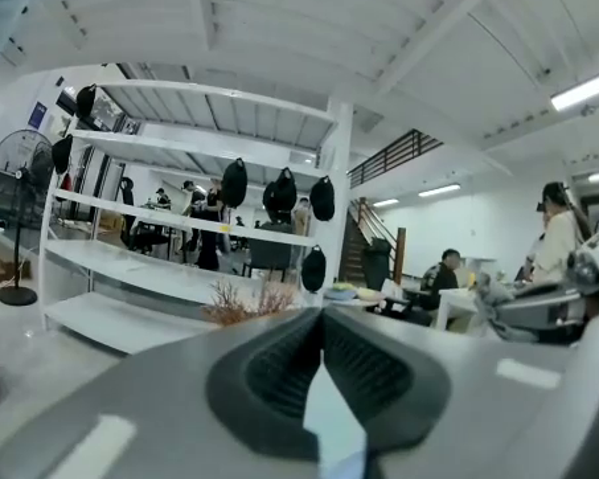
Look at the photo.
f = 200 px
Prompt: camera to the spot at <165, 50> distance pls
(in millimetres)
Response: Roughly 1359 millimetres.

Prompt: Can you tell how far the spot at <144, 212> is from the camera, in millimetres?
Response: Maybe 982 millimetres.

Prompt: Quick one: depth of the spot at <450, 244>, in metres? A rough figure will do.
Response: Maybe 3.58 metres.

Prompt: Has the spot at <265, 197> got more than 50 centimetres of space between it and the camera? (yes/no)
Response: Yes

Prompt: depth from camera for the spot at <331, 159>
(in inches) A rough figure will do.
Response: Somewhere near 50 inches.

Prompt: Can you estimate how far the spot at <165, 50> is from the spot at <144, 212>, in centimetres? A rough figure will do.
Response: Around 195 centimetres, point to point.

